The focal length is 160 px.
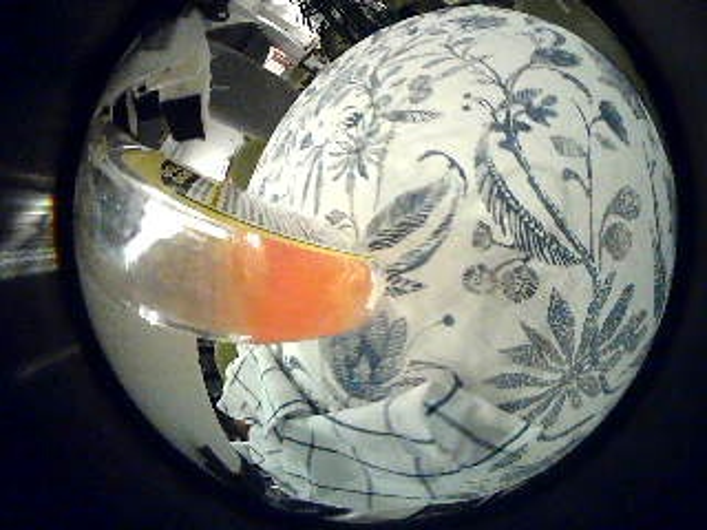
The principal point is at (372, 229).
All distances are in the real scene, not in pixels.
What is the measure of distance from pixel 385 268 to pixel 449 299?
4.3cm

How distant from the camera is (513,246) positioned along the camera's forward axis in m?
0.065

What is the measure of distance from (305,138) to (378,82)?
15.0 centimetres

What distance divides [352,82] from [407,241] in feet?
0.845

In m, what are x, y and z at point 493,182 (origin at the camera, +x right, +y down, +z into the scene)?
(0.064, -0.021, 0.077)

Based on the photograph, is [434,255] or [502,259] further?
[434,255]

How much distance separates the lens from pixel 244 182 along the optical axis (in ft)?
3.117

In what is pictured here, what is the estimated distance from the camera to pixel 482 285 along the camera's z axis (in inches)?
2.72

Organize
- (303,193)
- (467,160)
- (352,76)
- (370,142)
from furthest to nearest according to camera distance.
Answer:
(352,76) → (303,193) → (370,142) → (467,160)

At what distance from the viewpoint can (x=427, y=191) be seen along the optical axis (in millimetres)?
100

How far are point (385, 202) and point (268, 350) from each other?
10.68 inches

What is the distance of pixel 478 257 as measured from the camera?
0.244 ft

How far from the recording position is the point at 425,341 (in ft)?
0.251

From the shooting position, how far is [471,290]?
7.2cm

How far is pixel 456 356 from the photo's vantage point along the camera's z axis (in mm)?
65

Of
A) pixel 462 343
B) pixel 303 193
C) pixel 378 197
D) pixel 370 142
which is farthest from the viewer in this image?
pixel 303 193

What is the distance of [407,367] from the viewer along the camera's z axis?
0.250 feet

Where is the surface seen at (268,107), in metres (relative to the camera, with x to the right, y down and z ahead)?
(-0.893, -0.945, 1.041)

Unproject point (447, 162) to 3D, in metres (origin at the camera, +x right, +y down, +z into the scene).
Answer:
(0.045, -0.037, 0.096)

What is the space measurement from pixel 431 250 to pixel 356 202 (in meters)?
0.073

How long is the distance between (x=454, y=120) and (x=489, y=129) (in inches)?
1.04

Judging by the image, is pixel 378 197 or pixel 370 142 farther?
pixel 370 142

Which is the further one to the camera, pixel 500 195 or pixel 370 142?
pixel 370 142
